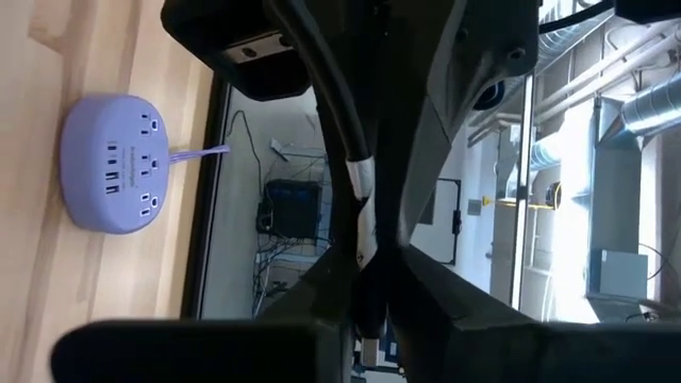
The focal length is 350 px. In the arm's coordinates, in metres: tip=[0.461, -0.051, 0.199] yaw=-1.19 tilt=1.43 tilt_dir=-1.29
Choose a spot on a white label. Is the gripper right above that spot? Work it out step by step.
White label: pixel (364, 228)
Where the gripper would land: left of the picture
Error right in the picture ≈ -0.013 m (as if seen from straight overhead; perspective puts the point's pixel right of the landing spot)
Error up in the picture ≈ 0.016 m
Picture right, in the arm's axes = (cos(yaw), sin(yaw)) = (cos(-1.19), sin(-1.19)) = (0.372, -0.928)
Picture up, in the arm's axes = (-sin(yaw), cos(yaw)) = (0.928, 0.372)
Move = error right · picture right + error up · picture up = -0.013 · (0.372, -0.928) + 0.016 · (0.928, 0.372) = (0.010, 0.018) m
New position = tip + move = (0.461, -0.051) + (0.010, 0.018) = (0.471, -0.033) m
Length of the move = √(0.010² + 0.018²) = 0.021 m
Lined up (within 0.02 m)? 0.021 ≥ 0.02, so no
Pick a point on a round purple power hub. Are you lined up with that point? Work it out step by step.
Round purple power hub: pixel (112, 160)
Where the gripper would land: left of the picture
Error right in the picture ≈ 0.115 m
Error up in the picture ≈ -0.025 m
Picture right, in the arm's axes = (cos(yaw), sin(yaw)) = (cos(-1.19), sin(-1.19)) = (0.372, -0.928)
Picture up, in the arm's axes = (-sin(yaw), cos(yaw)) = (0.928, 0.372)
Move = error right · picture right + error up · picture up = 0.115 · (0.372, -0.928) + (-0.025) · (0.928, 0.372) = (0.020, -0.116) m
New position = tip + move = (0.461, -0.051) + (0.020, -0.116) = (0.481, -0.167) m
Length of the move = √(0.020² + (-0.116)²) = 0.118 m
Lined up (within 0.02 m)? 0.118 ≥ 0.02, so no
